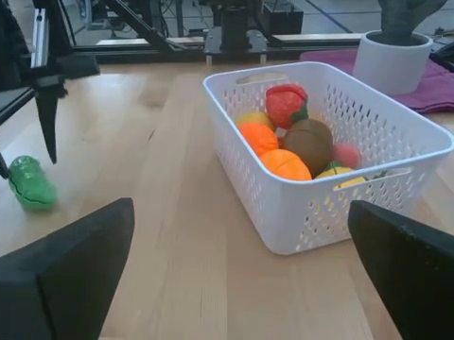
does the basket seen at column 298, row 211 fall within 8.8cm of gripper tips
No.

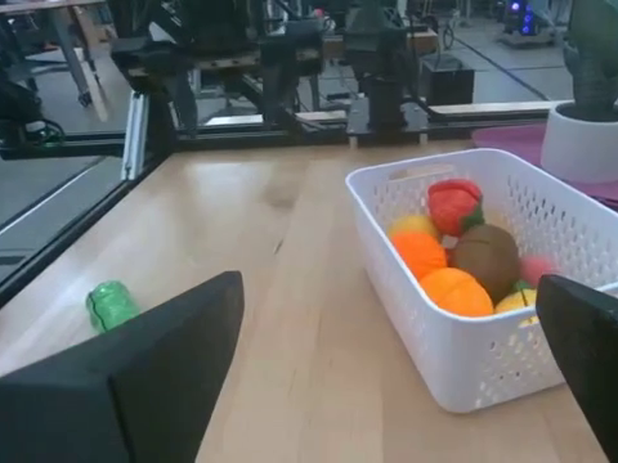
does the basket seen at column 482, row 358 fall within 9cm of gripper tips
No.

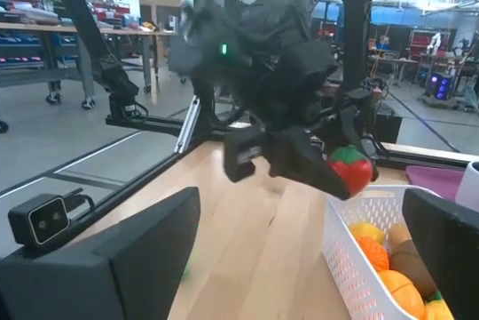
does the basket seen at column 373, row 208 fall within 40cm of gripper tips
Yes.

